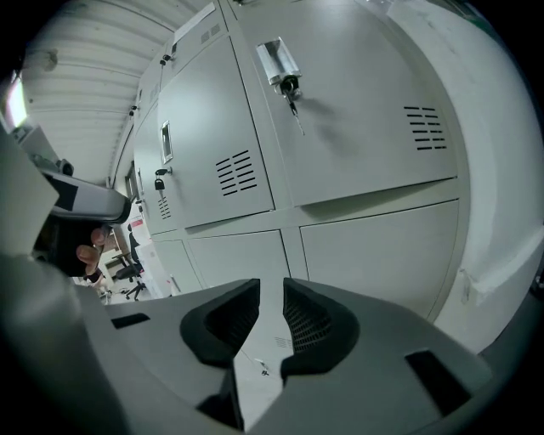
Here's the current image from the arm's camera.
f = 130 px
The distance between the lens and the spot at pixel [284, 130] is 5.5 in.
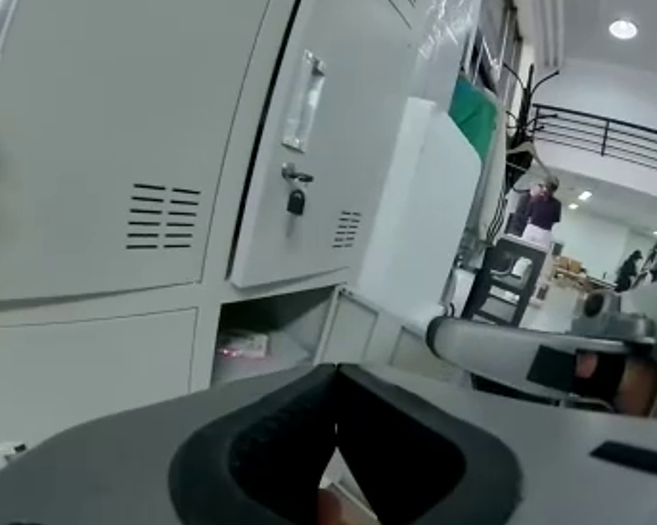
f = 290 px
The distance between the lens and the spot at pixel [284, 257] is 14.5 in.
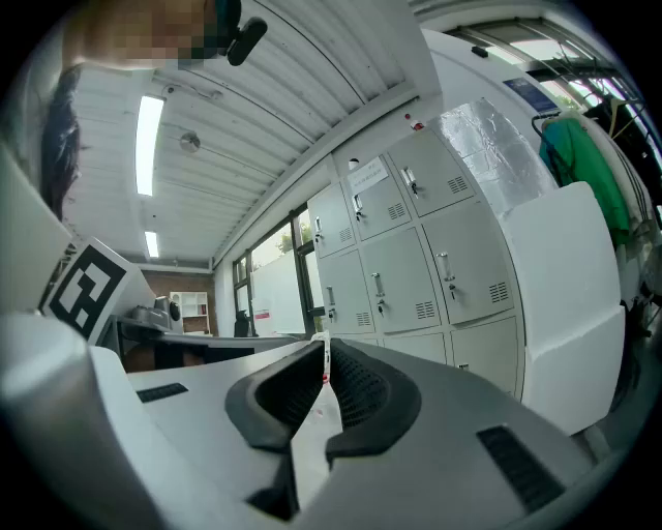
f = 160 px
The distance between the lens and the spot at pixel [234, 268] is 149.7 in.
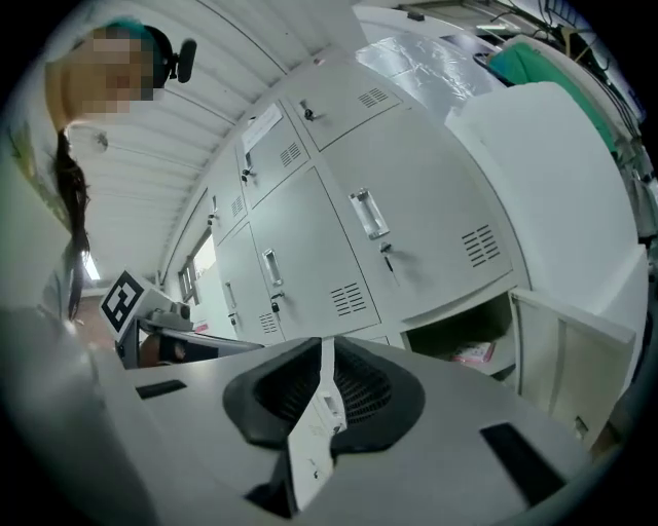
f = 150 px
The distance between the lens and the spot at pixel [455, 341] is 16.2 in.
